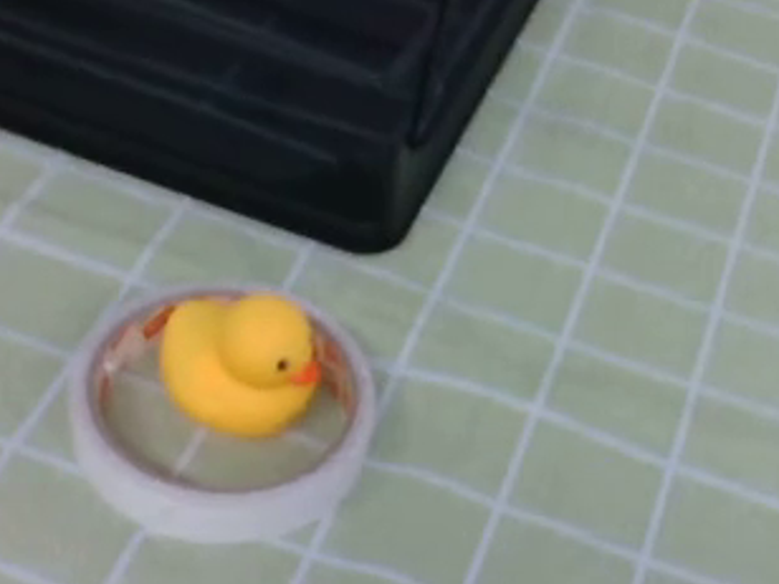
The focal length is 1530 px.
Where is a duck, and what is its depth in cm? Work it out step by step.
Location: (239, 365)
Edges: (160, 365), (319, 365)
Size in pixels = 319 - 160 = 159 px
Actual size ≈ 5.0 cm
Distance = focal length * actual size / size in pixels = 1530 * 5.0 / 159 = 48.1 cm
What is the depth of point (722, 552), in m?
0.481
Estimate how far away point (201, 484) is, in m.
0.463
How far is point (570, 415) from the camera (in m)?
0.507
